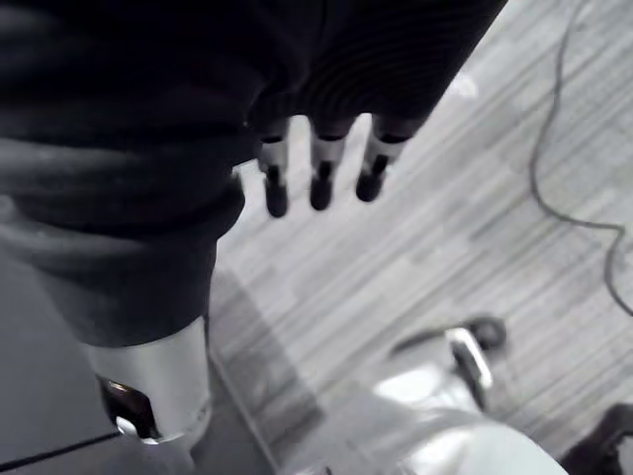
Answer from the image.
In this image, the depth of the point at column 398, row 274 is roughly 62.3 cm.
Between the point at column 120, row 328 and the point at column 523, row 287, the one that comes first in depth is the point at column 120, row 328.
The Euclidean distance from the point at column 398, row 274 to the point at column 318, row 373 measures 26.5 cm.
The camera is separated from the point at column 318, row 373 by 63.0 cm.
